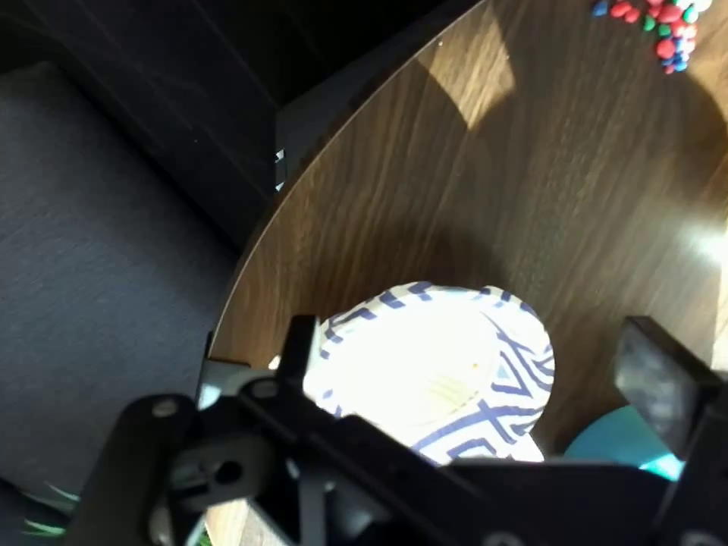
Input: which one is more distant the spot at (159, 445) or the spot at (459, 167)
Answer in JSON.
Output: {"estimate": "spot at (459, 167)"}
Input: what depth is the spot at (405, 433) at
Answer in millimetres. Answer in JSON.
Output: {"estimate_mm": 356}
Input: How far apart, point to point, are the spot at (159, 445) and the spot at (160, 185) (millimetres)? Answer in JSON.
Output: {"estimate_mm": 1115}
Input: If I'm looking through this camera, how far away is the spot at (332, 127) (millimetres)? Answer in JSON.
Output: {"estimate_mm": 270}
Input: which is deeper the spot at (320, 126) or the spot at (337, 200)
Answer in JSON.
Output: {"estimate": "spot at (320, 126)"}
